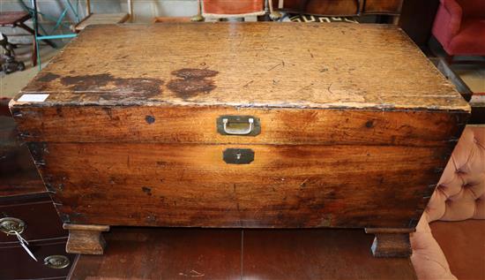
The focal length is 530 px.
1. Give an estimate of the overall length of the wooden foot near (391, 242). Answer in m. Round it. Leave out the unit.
0.12
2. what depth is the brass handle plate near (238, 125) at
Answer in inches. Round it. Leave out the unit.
46
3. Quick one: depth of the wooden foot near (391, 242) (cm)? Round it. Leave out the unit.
133
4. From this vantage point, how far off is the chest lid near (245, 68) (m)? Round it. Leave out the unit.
1.27
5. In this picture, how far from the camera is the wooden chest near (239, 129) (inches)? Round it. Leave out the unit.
45
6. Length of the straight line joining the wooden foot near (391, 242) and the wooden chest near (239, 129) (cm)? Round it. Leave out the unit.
50
